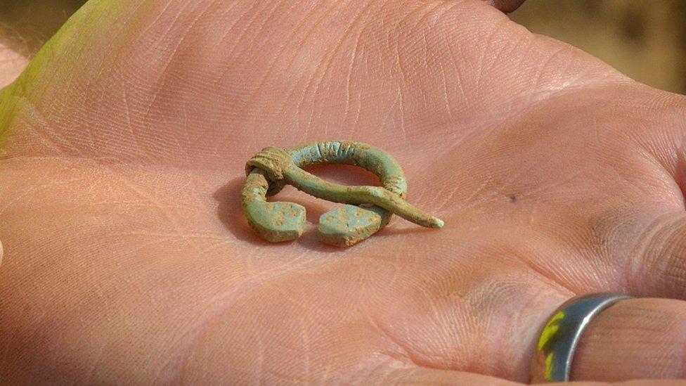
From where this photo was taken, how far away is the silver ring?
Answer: About 17.3 cm
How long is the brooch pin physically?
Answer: About 3.6 cm
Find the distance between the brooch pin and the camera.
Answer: About 20.2 cm
